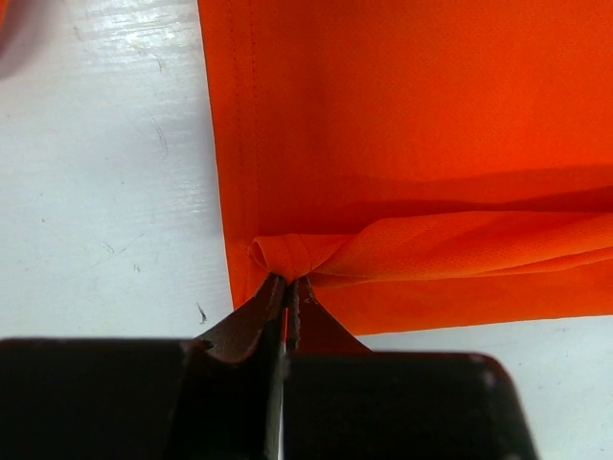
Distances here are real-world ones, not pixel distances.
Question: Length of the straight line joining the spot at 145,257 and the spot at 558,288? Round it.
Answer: Just about 22 cm.

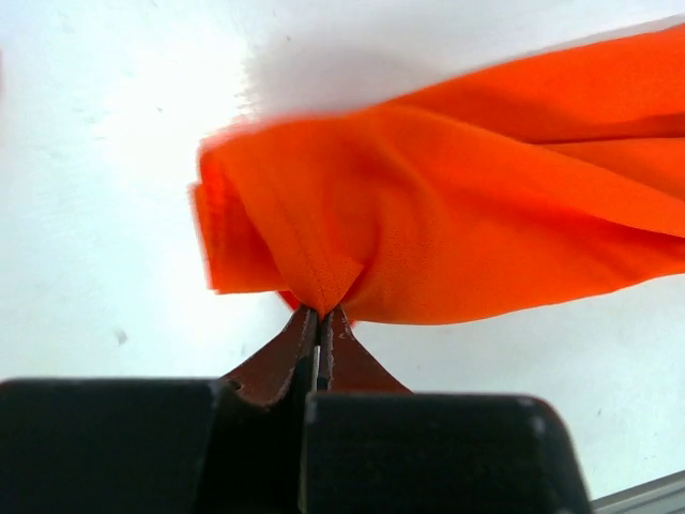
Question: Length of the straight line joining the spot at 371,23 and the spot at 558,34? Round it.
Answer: Just about 11 cm.

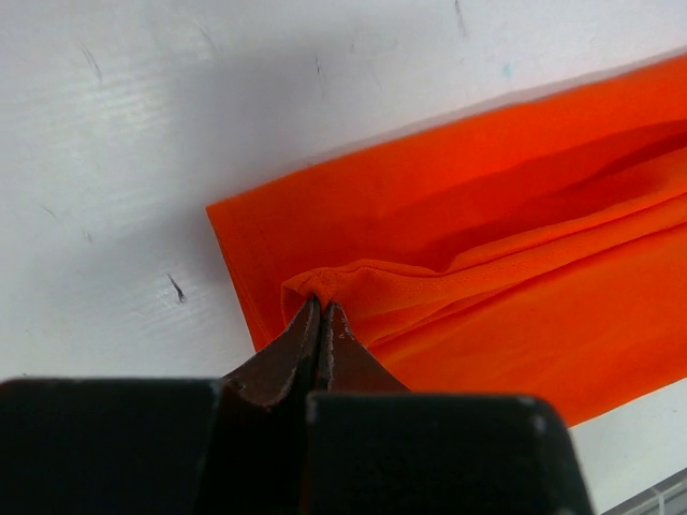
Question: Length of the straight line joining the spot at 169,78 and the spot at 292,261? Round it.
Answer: Just about 9 cm.

